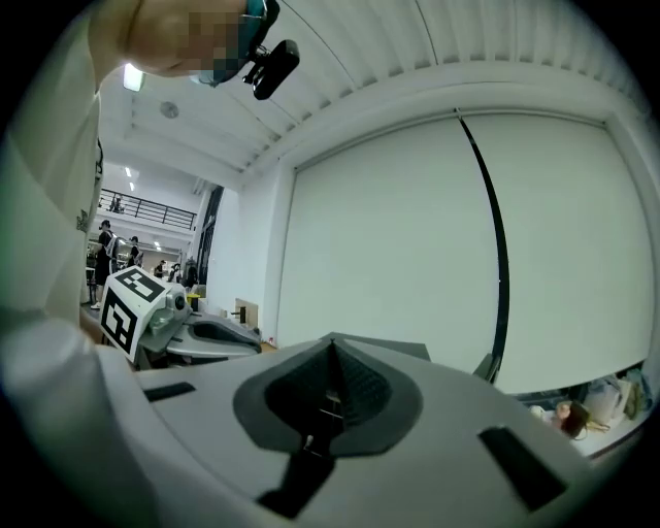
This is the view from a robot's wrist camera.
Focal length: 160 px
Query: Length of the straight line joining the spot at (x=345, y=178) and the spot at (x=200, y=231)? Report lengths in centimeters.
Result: ~716.5cm
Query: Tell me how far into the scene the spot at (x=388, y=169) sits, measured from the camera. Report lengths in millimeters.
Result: The spot at (x=388, y=169) sits about 1119mm away.
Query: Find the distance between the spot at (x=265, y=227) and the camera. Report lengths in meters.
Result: Around 1.676m.
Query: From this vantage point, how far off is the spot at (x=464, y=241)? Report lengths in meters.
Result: About 0.772m from the camera.
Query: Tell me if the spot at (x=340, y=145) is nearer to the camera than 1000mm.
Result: no
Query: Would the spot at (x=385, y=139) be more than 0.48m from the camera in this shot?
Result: yes
